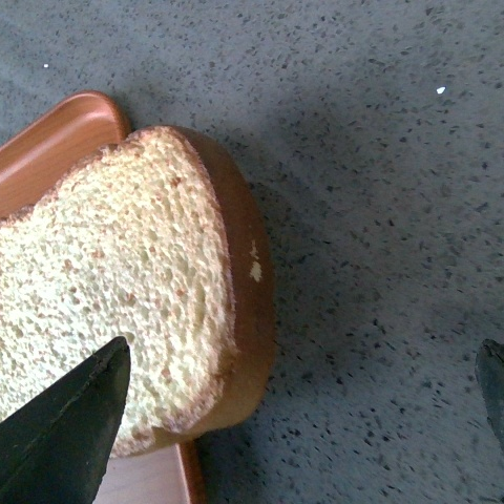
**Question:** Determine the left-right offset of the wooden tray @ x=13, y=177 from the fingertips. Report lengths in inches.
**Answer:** 5.9 left

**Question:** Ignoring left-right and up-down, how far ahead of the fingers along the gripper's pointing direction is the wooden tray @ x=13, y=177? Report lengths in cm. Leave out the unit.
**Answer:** 14.6

